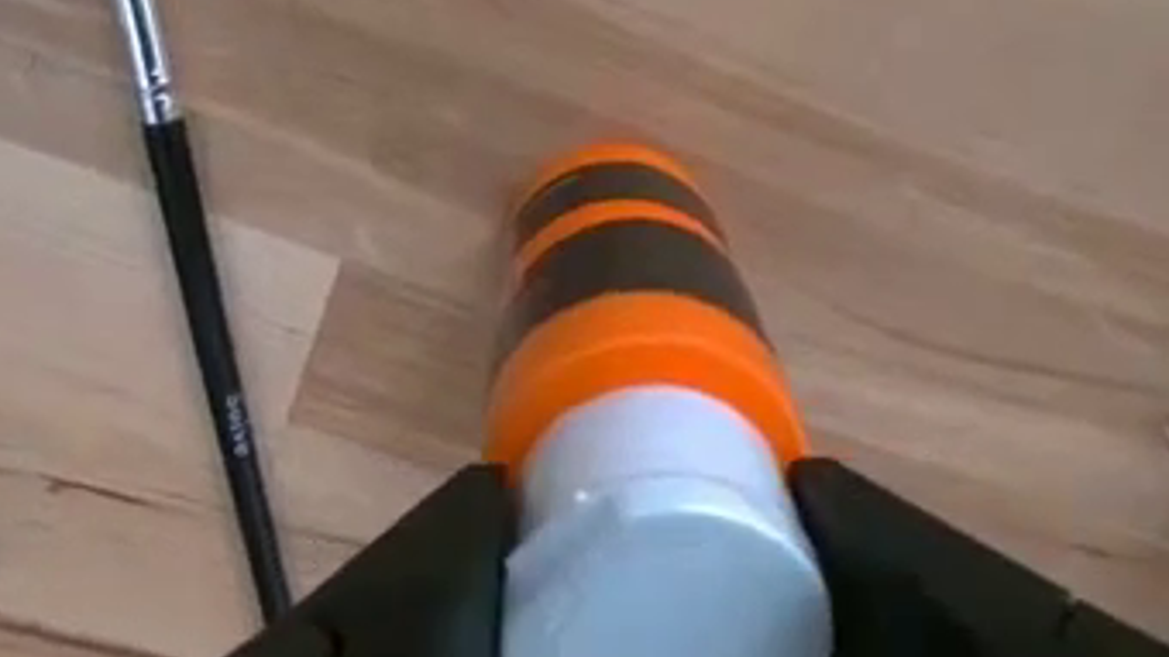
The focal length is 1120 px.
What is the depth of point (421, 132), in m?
0.177
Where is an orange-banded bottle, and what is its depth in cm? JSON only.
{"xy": [668, 634], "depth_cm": 9.1}
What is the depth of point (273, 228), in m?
0.182
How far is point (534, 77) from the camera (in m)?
0.174
